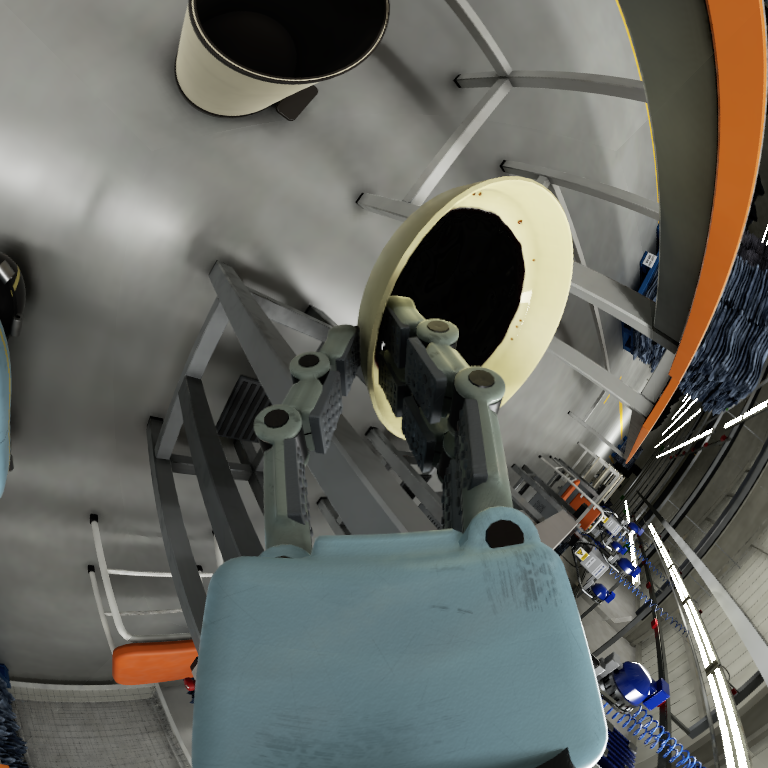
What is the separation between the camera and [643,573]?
11761 millimetres

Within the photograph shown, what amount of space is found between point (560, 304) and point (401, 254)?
139mm

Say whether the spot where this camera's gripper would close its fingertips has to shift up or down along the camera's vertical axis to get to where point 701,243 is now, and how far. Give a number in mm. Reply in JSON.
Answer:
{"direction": "up", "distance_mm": 80}

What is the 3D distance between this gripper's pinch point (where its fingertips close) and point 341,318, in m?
0.82

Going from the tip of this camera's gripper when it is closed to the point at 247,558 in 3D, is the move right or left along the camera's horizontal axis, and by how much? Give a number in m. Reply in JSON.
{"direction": "left", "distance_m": 0.019}

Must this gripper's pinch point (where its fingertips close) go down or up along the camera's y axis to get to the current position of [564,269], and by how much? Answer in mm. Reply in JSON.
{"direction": "up", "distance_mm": 57}

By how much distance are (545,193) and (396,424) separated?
136mm

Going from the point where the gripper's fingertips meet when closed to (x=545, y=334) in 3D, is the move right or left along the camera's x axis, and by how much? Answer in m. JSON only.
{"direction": "right", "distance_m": 0.115}

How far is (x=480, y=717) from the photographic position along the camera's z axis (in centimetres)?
3.1

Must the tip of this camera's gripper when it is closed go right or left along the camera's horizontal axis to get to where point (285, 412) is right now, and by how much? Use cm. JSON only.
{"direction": "left", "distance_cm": 2.4}

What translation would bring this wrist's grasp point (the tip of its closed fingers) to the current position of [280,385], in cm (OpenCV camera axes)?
(-10.3, 1.5, 20.4)

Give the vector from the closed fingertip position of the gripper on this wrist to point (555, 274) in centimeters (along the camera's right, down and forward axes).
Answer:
(11.4, -5.5, 4.6)

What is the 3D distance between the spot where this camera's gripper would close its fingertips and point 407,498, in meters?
0.16

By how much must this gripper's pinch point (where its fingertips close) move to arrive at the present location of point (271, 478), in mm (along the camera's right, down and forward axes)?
(-25, 39, -58)

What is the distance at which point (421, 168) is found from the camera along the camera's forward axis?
2.601 feet

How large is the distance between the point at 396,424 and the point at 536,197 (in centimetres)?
13.5

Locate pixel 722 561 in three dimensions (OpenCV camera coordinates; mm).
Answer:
(10190, 5343, 5717)

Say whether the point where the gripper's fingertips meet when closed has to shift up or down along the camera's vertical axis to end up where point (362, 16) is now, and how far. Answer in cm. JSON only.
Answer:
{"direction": "up", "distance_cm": 49.8}

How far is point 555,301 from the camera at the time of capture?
202 millimetres

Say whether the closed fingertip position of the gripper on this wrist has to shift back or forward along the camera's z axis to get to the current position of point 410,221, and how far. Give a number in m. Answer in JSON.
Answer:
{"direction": "back", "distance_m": 0.021}
